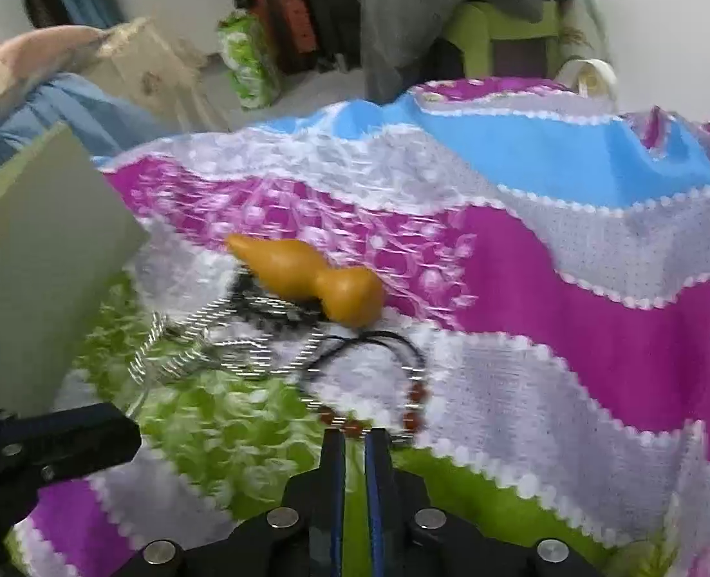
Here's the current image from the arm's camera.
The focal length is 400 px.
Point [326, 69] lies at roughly 144.8 cm from the camera.
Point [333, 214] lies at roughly 22.6 cm from the camera.
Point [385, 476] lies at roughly 9.0 cm from the camera.
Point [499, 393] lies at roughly 13.1 cm from the camera.
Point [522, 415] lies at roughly 12.0 cm from the camera.
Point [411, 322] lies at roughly 17.6 cm from the camera.
